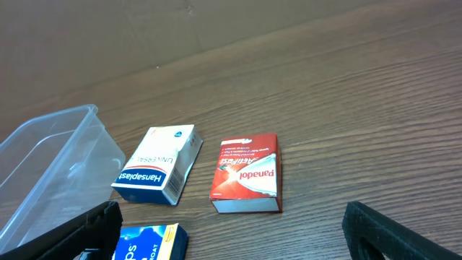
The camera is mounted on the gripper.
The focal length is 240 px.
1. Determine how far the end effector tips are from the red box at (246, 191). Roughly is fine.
14 cm
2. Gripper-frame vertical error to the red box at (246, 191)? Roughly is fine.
down 8 cm
